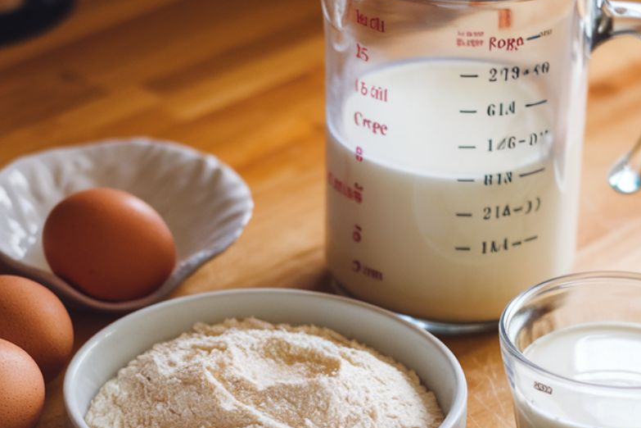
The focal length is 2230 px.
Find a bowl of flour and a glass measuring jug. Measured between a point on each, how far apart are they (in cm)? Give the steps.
Bowl of flour: at (264, 412), depth ≈ 80.2 cm
Glass measuring jug: at (469, 93), depth ≈ 86.0 cm
Offset across the image ≈ 14.3 cm
Depth offset = 86.0 - 80.2 = 5.8 cm
Distance = √(offset across the image² + depth offset²) = √(14.3² + 5.8²) = 15.4 cm
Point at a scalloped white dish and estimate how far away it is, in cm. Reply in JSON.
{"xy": [129, 170], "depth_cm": 97.5}
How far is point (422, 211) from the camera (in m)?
0.867
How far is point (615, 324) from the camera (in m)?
0.855
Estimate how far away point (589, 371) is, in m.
0.838
